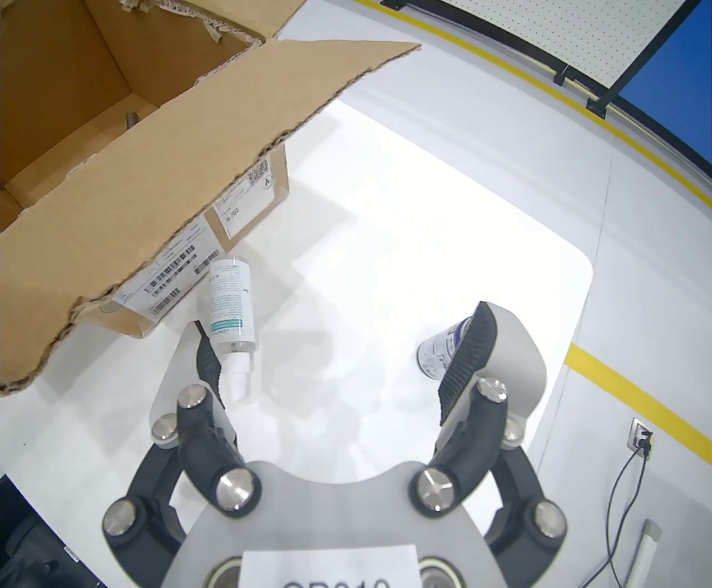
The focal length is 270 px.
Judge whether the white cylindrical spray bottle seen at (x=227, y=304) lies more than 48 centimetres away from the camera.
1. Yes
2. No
2. No
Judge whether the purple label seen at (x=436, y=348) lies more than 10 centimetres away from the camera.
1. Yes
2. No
1. Yes
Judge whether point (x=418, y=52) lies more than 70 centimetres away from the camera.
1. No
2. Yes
2. Yes
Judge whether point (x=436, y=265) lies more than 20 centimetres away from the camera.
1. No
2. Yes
2. Yes
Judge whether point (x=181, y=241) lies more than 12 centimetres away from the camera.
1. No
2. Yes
2. Yes
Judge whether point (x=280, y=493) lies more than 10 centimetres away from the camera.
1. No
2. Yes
1. No
